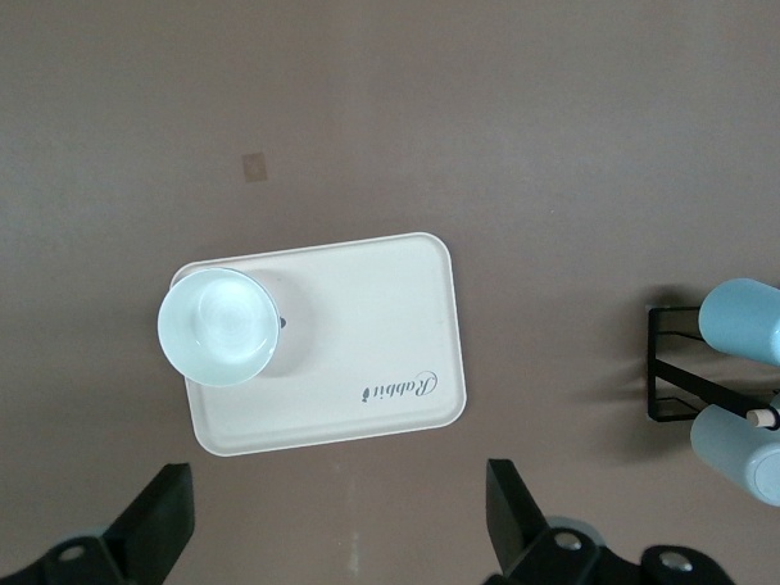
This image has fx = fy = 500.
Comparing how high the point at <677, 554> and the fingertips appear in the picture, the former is lower.
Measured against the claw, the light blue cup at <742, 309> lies right.
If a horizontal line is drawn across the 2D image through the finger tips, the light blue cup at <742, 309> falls above it.
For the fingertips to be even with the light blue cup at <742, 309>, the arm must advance 275 millimeters.
